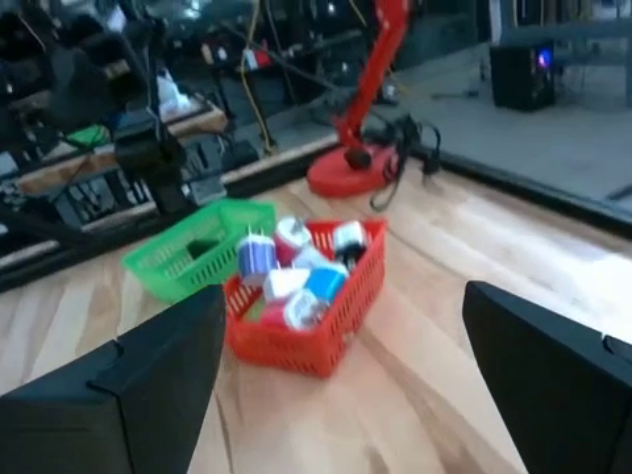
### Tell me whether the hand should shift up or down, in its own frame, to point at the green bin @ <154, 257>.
Down.

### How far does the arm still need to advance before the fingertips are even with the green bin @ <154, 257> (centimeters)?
35.2 cm.

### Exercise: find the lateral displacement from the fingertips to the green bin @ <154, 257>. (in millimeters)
Left: 196 mm.

